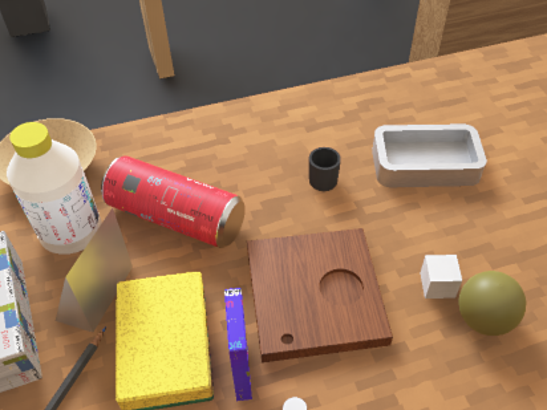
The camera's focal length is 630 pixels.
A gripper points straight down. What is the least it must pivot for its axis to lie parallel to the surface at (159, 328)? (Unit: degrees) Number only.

90

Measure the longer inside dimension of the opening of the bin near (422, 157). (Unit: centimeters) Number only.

10

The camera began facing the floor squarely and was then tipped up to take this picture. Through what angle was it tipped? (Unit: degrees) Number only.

41

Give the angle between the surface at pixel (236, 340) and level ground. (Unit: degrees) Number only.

0

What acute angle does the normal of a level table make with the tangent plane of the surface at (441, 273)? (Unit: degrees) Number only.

88

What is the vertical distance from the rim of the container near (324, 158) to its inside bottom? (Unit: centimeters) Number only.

3

